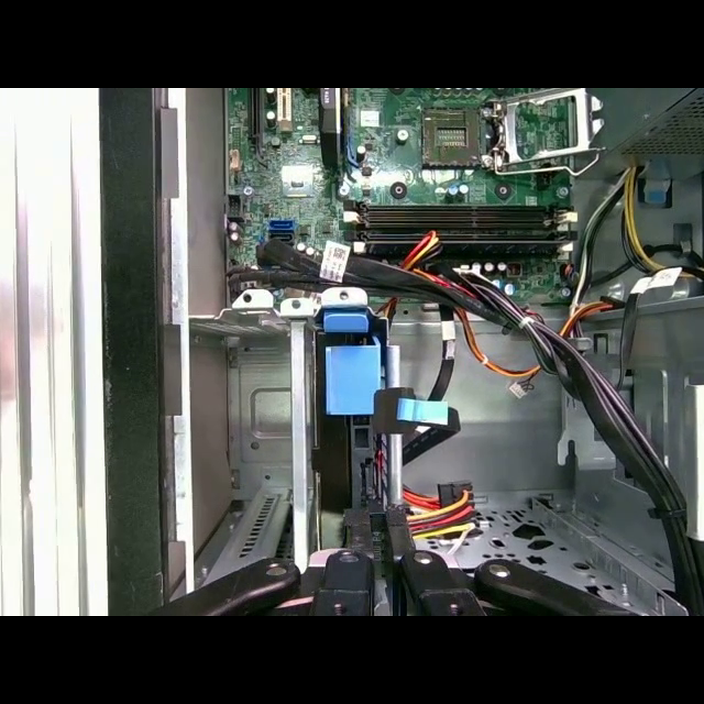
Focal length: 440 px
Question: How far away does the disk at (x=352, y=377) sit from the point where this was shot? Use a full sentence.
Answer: From the look of it, the disk at (x=352, y=377) is 17 centimeters from the camera.

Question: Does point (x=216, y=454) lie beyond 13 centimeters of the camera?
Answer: yes

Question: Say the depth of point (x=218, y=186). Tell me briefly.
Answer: The depth at point (x=218, y=186) is 28 centimeters.

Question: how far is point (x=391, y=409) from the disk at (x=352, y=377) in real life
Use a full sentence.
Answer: The actual distance between the disk at (x=352, y=377) and point (x=391, y=409) is close to 3 centimeters.

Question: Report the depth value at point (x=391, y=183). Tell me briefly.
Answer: Point (x=391, y=183) is at a depth of 30 centimeters.

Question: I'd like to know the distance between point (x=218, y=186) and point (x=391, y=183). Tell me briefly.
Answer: Going straight from point (x=218, y=186) to point (x=391, y=183) covers 12 centimeters.

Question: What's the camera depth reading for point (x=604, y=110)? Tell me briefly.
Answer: The distance from the camera to point (x=604, y=110) is 28 centimeters.

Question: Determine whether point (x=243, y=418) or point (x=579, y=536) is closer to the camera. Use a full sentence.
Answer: In the depth comparison of point (x=243, y=418) and point (x=579, y=536), the closer one is point (x=579, y=536).

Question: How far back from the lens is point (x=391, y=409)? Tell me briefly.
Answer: Point (x=391, y=409) is at a depth of 14 centimeters.

